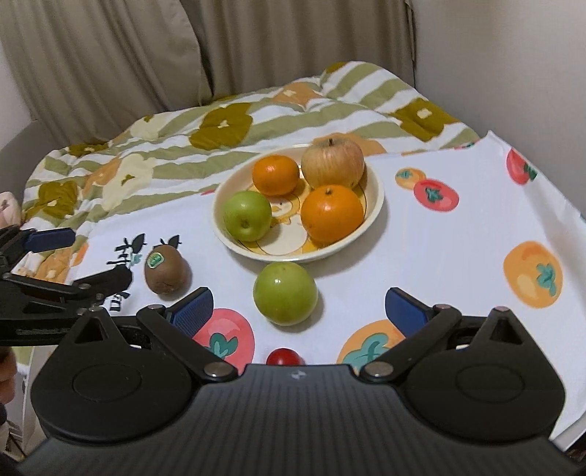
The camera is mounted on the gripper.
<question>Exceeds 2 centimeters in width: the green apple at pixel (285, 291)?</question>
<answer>yes</answer>
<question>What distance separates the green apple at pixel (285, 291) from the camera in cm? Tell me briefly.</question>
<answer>About 20.8 centimeters from the camera.</answer>
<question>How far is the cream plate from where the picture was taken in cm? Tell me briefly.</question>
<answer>It's about 29.3 centimeters away.</answer>
